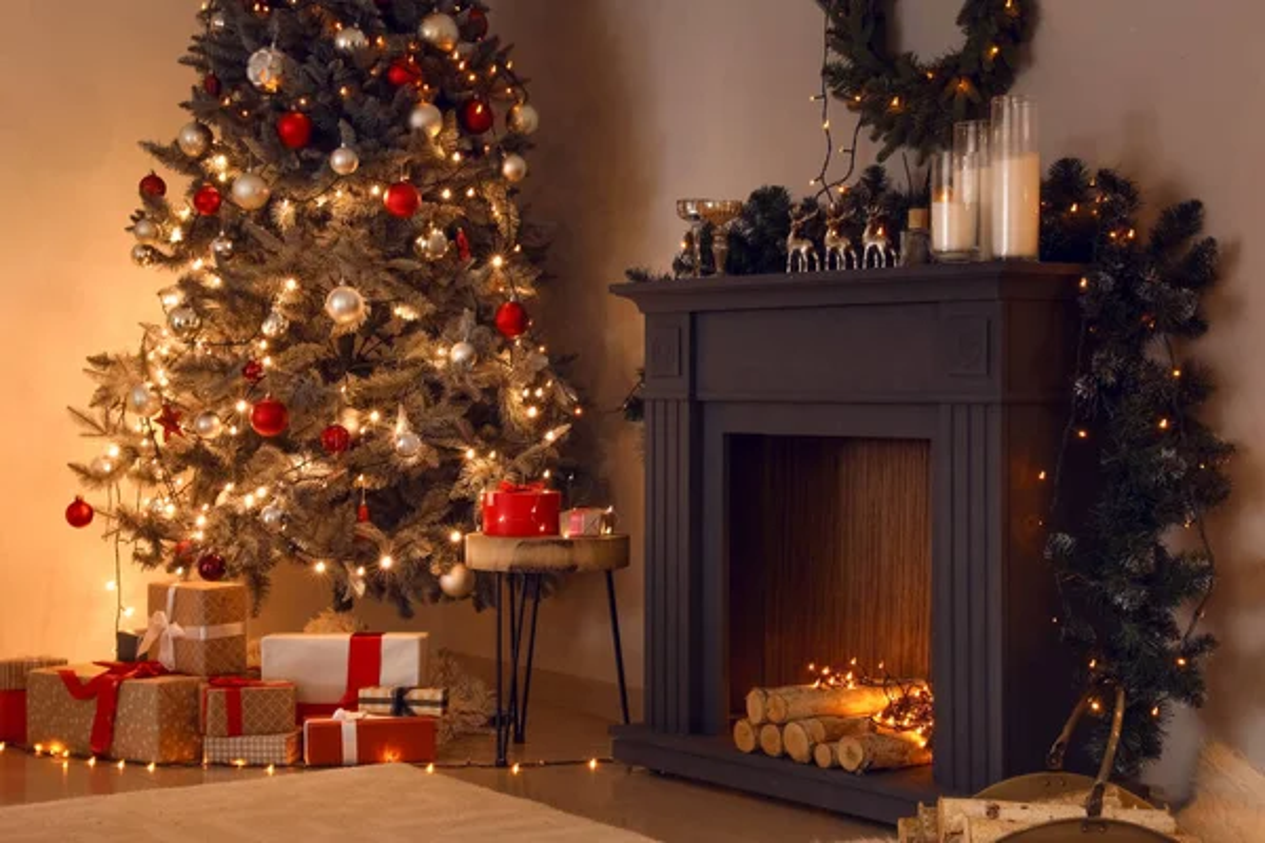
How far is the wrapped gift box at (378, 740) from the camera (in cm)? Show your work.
Edges: (302, 741), (437, 736)
Actual span ≈ 35.4 cm
Span in the image = √((437 - 302)² + (741 - 736)²) = 135 px
Focal length ≈ 1930 px
Distance from the camera = focal length · actual span / span in the image = 1930 · 35.4 / 135 = 506.1 cm
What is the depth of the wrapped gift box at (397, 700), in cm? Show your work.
Edges: (357, 699), (447, 702)
Actual span ≈ 24.0 cm
Span in the image = √((447 - 357)² + (702 - 699)²) = 90 px
Distance from the camera = focal length · actual span / span in the image = 1930 · 24.0 / 90 = 514.7 cm
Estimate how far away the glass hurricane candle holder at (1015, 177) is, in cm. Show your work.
Edges: (1016, 95), (1016, 259)
Actual span ≈ 35.4 cm
Span in the image = 259 - 95 = 164 px
Distance from the camera = focal length · actual span / span in the image = 1930 · 35.4 / 164 = 416.6 cm
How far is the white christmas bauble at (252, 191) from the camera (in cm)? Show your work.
Edges: (230, 191), (270, 191)
Actual span ≈ 11.0 cm
Span in the image = 270 - 230 = 40 px
Distance from the camera = focal length · actual span / span in the image = 1930 · 11.0 / 40 = 530.8 cm
